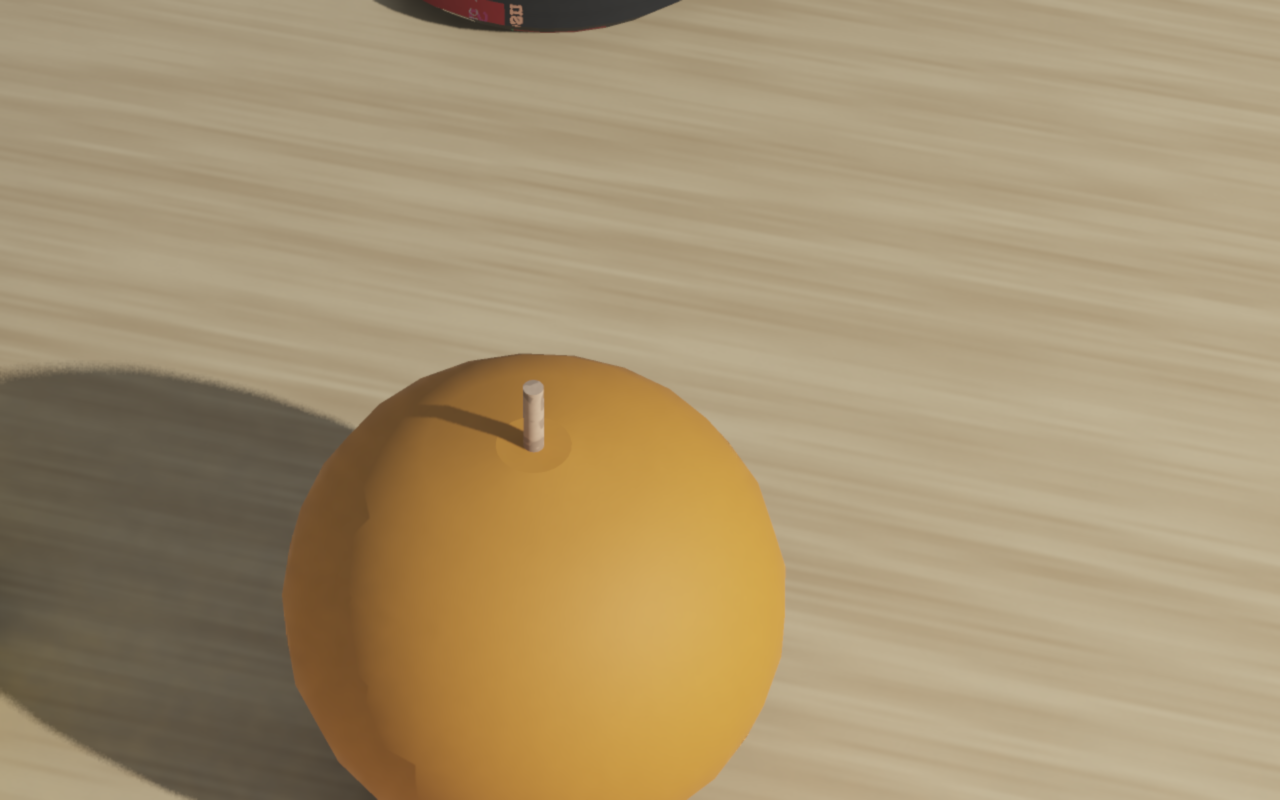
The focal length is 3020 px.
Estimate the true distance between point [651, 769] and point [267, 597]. Approximately 3.2 in
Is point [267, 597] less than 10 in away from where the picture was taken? No
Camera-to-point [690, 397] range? Approximately 18.0 in
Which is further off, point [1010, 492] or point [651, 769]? Point [1010, 492]
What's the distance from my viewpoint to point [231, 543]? Approximately 17.2 in
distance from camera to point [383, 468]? Approximately 14.7 in
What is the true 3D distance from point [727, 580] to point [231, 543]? Approximately 3.8 in
